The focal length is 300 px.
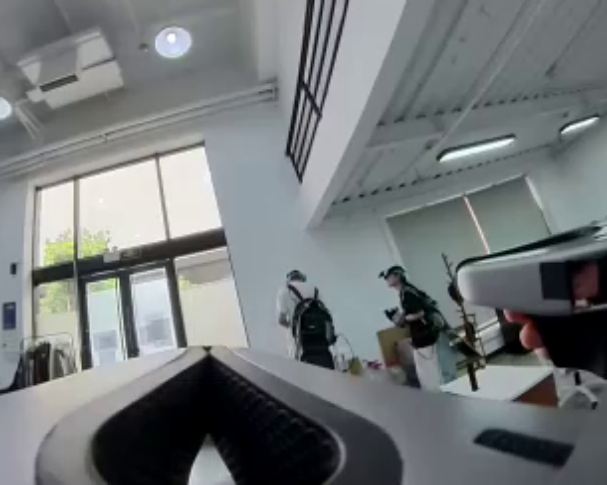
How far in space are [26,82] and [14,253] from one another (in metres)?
3.285

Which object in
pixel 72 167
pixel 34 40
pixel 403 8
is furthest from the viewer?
pixel 72 167

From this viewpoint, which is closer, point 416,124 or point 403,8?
point 403,8

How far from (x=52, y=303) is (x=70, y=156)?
9.193 ft

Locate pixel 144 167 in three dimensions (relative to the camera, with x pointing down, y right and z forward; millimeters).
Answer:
(-1351, -2864, 4825)

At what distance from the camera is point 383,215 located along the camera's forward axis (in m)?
5.158

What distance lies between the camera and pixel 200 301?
4543 mm

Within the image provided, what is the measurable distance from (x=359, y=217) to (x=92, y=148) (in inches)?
194.19

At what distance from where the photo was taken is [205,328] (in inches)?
175.83

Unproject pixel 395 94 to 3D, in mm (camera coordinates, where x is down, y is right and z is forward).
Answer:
(-1355, 929, 2729)

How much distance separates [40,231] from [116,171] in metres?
1.893

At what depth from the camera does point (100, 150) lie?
14.580 ft

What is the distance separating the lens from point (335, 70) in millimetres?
2528

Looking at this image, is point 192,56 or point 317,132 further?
point 192,56

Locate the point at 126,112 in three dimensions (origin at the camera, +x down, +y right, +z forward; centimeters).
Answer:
(-240.7, -315.7, 449.7)

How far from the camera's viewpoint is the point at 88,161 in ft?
14.345

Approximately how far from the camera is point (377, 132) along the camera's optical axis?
2.973m

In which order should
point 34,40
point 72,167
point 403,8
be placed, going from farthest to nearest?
point 72,167 > point 34,40 > point 403,8

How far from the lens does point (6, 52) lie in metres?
2.709

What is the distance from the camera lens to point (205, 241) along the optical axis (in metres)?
4.705

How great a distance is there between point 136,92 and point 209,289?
13.123ft

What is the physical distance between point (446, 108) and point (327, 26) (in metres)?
1.714

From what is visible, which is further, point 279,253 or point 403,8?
point 279,253
